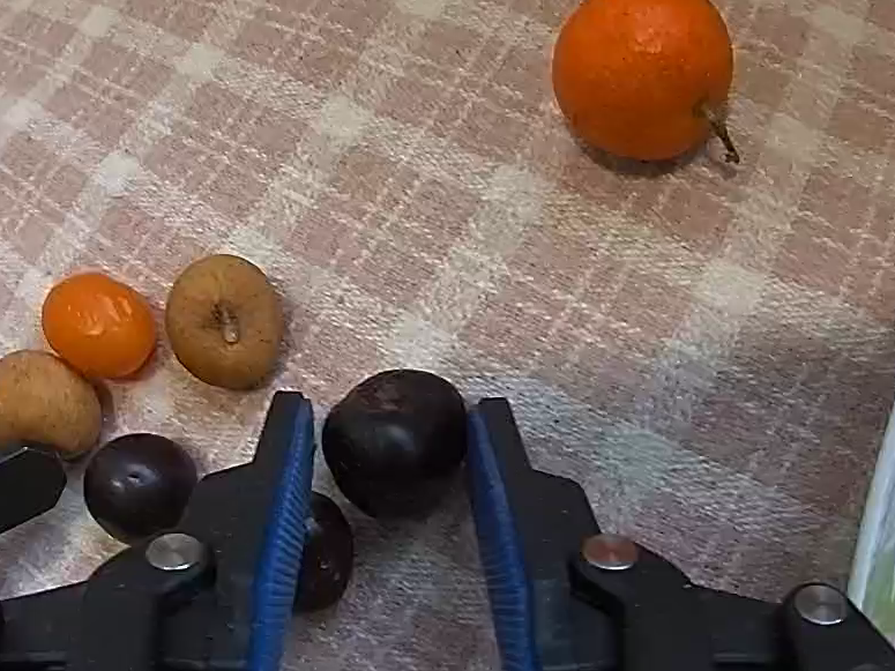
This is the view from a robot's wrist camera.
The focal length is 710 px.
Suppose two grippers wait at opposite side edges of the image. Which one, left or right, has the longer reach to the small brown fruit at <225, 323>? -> Right
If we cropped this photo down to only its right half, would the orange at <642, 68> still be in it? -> Yes
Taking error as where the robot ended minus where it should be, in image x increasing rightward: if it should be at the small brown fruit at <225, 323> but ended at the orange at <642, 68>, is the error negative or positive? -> Positive
